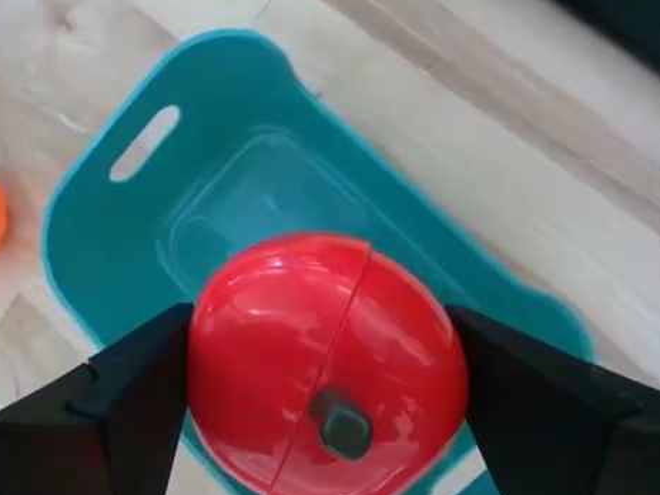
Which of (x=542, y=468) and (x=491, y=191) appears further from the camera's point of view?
(x=491, y=191)

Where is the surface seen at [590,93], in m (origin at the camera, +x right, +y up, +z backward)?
(0.091, 0.054, -0.170)

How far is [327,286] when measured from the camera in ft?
0.25

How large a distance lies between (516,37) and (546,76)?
0.058 feet

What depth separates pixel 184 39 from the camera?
0.612 ft

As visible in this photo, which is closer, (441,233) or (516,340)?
(516,340)

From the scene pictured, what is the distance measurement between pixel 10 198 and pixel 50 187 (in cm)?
2.1

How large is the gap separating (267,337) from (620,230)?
147 millimetres

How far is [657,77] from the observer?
16.8cm

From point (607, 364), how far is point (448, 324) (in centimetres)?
11.7

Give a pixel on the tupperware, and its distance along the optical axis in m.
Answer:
(211, 174), 0.184 m

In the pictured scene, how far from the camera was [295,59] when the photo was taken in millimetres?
182

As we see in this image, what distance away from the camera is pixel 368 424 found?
0.233ft

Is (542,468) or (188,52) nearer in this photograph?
(542,468)

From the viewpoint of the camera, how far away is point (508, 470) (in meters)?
0.09

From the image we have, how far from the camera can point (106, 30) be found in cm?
19.0

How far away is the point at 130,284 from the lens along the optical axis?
169 mm

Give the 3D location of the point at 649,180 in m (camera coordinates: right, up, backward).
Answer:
(0.109, 0.023, -0.169)

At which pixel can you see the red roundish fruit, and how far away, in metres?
[325, 363], 0.076 metres
